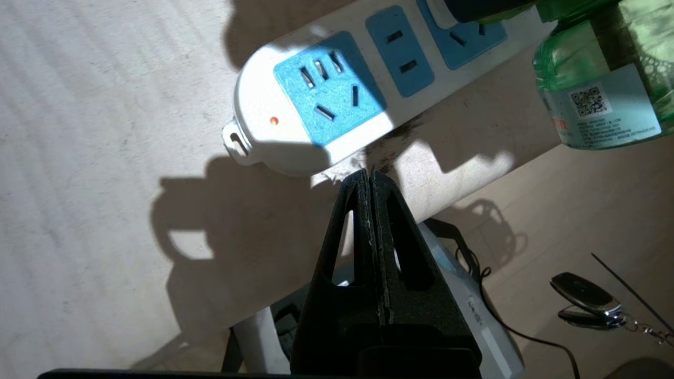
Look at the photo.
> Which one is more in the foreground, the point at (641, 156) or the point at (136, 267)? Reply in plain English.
the point at (136, 267)
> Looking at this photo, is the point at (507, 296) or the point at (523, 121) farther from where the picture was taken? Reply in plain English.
I'd go with the point at (507, 296).
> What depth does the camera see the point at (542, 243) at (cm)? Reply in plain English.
Depth: 105.1 cm.
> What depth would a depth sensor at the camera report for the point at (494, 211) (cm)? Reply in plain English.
Roughly 100.0 cm.
